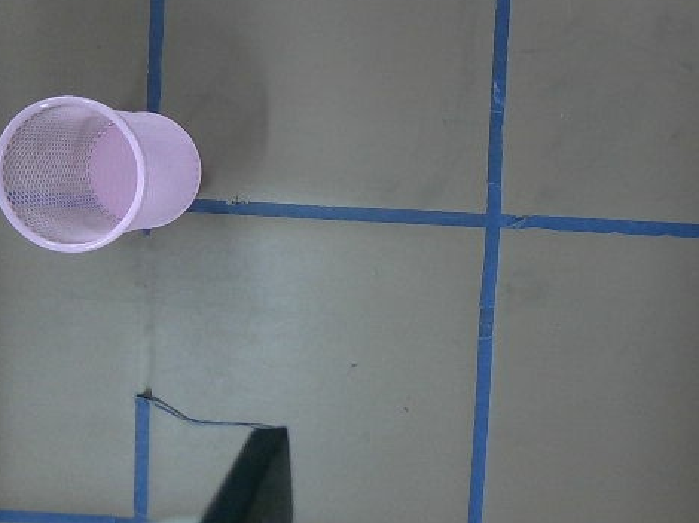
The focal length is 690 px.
The horizontal and vertical correction to target the pink cup is twenty-seven centimetres left and three centimetres up.
For the fingertips to be even with the pink cup, the arm must advance thirty-four centimetres.
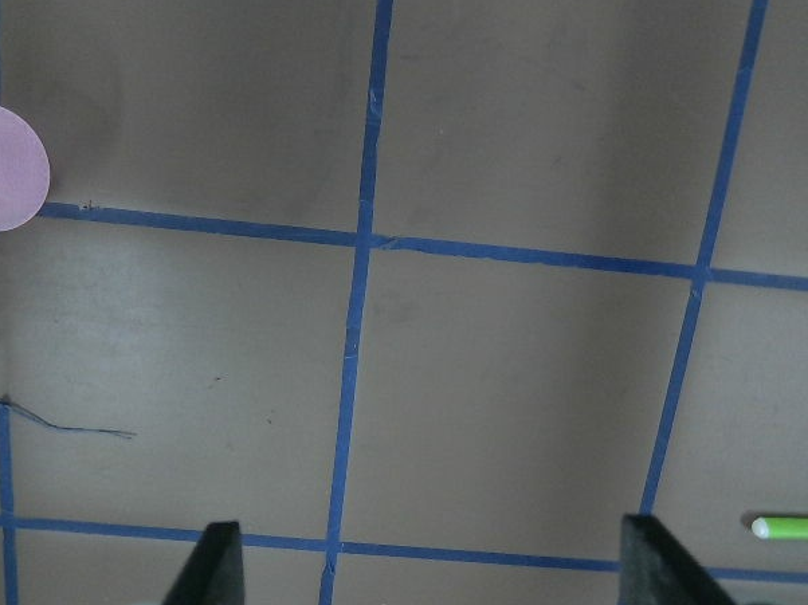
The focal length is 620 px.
For the fingertips to be even with the green pen, the arm must advance thirty-one centimetres.
